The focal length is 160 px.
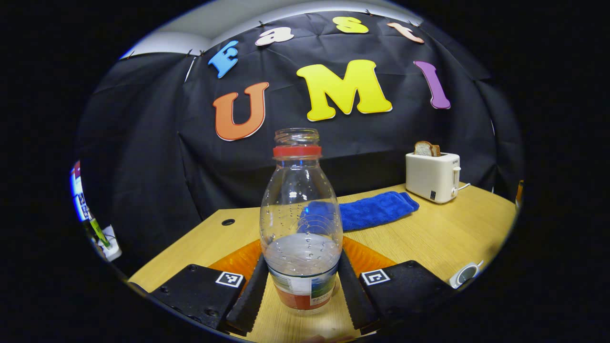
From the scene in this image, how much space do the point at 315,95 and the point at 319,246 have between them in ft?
1.898

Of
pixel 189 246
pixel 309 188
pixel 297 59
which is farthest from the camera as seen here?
pixel 297 59

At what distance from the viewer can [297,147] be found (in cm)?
8.5

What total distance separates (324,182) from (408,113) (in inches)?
22.90

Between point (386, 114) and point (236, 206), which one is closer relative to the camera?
point (386, 114)

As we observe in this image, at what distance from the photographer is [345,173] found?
552 millimetres

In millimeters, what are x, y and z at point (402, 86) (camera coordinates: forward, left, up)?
(411, -395, 395)

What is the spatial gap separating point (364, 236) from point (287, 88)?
0.642 meters

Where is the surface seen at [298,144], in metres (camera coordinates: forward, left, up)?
(0.087, 0.004, 0.019)

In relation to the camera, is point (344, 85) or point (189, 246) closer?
point (189, 246)

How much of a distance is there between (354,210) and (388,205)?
0.101 meters

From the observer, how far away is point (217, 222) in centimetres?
46.2

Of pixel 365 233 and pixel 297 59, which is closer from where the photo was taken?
pixel 365 233

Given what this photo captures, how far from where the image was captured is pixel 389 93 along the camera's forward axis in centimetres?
43.6

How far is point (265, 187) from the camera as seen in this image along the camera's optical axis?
0.598 m

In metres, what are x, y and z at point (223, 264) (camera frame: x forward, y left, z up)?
(0.076, 0.057, -0.073)

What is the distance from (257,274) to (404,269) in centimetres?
9.1

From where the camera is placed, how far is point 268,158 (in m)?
0.567

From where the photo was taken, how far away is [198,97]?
0.565 meters

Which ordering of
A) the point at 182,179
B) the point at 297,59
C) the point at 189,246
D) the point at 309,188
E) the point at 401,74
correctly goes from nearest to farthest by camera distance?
the point at 309,188 < the point at 189,246 < the point at 401,74 < the point at 297,59 < the point at 182,179

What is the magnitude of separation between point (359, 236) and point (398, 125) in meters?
0.459

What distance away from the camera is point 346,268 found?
0.248 ft

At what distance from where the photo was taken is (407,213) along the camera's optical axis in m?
0.322
